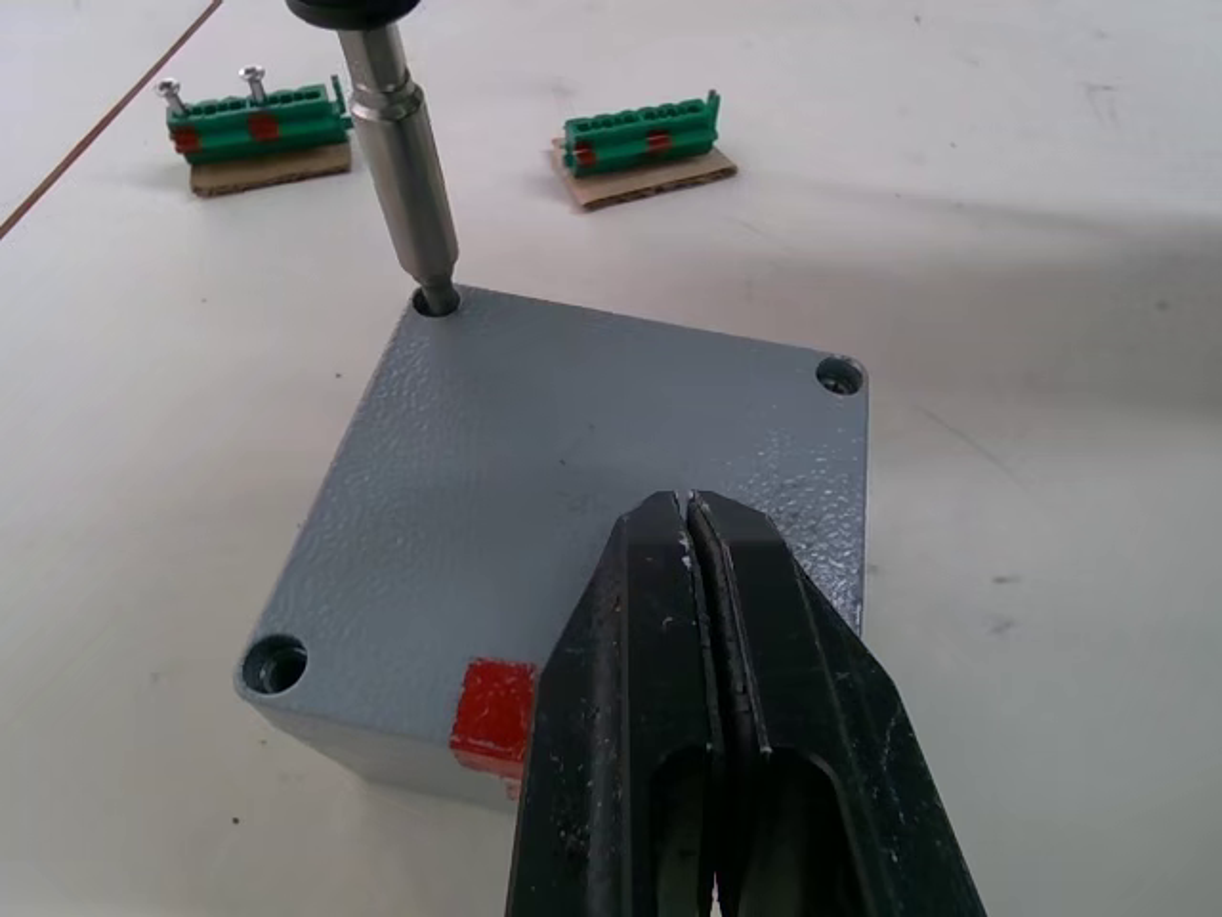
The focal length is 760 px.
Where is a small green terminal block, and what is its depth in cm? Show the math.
Position in the image: (676, 128)
Edge pixels: (563, 151), (715, 121)
Size in pixels = √((715 - 563)² + (151 - 121)²) = 155 px
Real size ≈ 4.8 cm
Distance from the camera = focal length · real size / size in pixels = 760 · 4.8 / 155 = 23.5 cm
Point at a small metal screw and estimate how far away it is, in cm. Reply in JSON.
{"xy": [252, 75], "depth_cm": 20.0}
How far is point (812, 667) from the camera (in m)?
0.064
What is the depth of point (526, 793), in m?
0.059
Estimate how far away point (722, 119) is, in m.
0.250
